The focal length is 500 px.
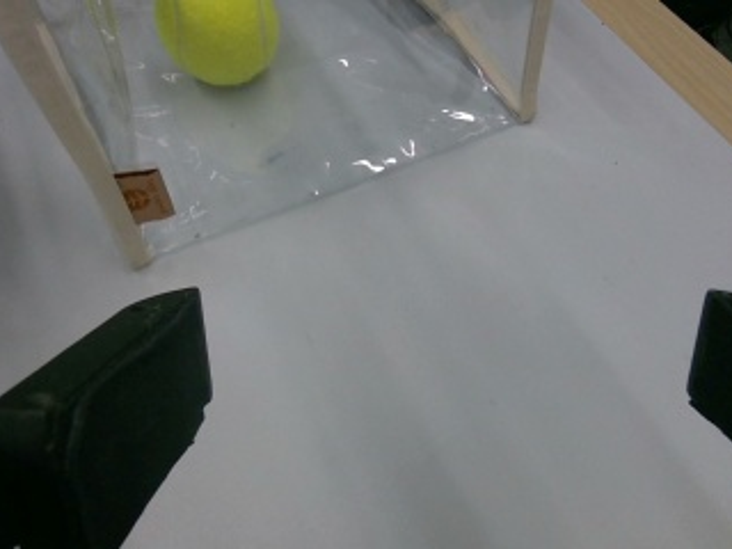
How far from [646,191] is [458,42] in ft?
0.526

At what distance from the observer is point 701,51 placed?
38.1cm

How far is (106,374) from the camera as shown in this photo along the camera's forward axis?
0.206 feet

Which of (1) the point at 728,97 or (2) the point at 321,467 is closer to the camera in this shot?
(2) the point at 321,467

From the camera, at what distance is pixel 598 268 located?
0.856ft

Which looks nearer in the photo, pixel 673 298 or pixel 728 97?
pixel 673 298

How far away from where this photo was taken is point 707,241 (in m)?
0.270

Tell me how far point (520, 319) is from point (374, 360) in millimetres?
77

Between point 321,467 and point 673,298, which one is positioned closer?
point 321,467

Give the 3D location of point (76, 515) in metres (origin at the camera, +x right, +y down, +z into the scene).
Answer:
(-0.032, 0.027, 0.057)

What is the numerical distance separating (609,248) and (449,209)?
3.63 inches

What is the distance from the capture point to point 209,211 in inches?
10.81

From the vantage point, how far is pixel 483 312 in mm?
248

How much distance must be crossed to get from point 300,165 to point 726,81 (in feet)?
1.114

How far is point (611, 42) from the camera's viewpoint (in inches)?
13.87

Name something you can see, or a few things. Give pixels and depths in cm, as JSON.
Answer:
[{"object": "small brown label", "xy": [142, 197], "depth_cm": 22.6}]

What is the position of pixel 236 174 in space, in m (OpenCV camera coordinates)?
(-0.072, -0.056, 0.287)

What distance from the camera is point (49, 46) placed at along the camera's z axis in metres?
0.167
